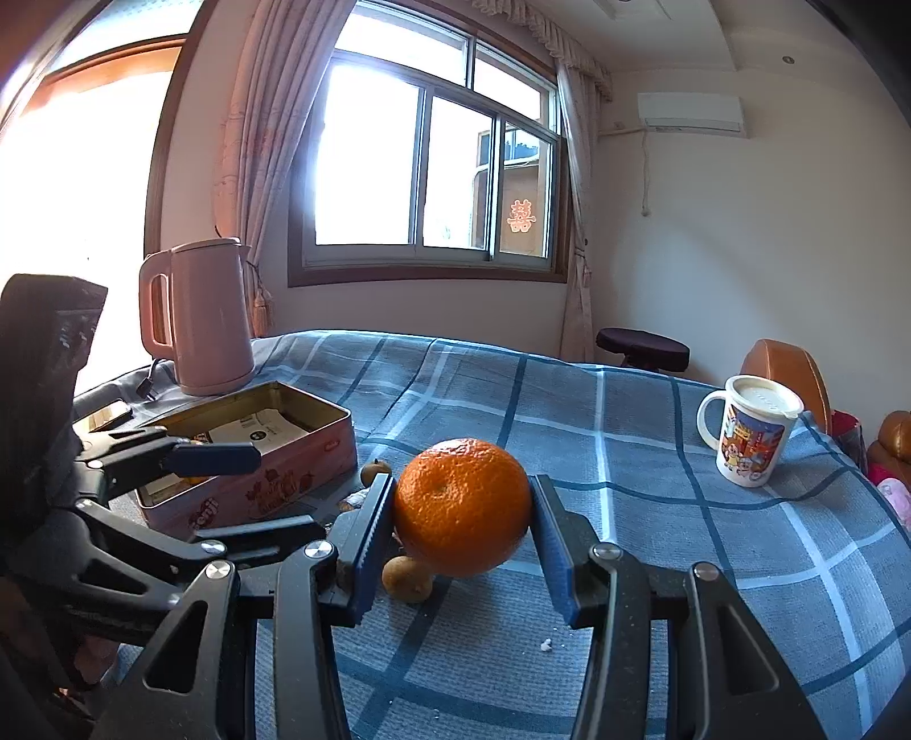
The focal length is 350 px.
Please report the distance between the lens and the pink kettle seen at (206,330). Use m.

0.40 m.

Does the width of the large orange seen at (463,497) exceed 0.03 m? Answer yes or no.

Yes.

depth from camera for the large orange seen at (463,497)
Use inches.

4 in.

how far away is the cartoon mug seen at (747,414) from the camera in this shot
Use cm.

25 cm.

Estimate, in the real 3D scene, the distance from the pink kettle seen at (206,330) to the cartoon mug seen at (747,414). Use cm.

67 cm.

